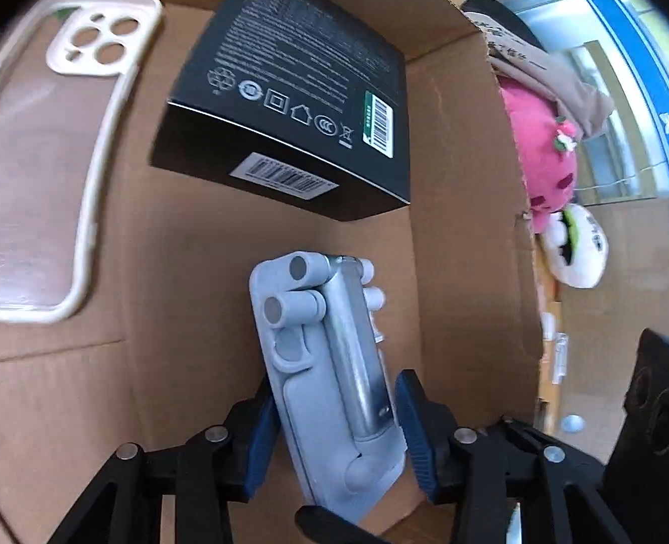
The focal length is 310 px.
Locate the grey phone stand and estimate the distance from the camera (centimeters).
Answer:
(328,373), 10.9 centimeters

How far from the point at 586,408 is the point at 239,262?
795mm

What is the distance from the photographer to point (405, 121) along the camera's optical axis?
0.446 feet

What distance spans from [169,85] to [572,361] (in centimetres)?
79.5

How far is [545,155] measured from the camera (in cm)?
26.8

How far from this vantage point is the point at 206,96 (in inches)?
3.03

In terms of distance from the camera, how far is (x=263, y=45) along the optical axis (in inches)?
3.51

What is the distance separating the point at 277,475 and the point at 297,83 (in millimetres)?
168

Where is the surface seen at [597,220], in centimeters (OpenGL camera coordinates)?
(55.1, 12.0, -46.9)

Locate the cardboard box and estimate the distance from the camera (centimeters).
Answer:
(469,226), 16.8 centimeters

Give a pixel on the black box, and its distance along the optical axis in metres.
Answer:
[298,96], 0.099 metres

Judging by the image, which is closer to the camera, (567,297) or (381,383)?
(381,383)

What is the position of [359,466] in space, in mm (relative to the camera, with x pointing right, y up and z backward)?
(9, -72, -98)

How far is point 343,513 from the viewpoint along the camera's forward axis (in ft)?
0.281

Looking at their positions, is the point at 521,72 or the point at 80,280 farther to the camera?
the point at 521,72

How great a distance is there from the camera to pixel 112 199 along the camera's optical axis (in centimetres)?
9.0

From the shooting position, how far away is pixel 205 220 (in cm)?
11.4

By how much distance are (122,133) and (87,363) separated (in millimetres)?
87

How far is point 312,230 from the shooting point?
5.80 inches

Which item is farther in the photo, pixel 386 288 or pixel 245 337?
pixel 386 288
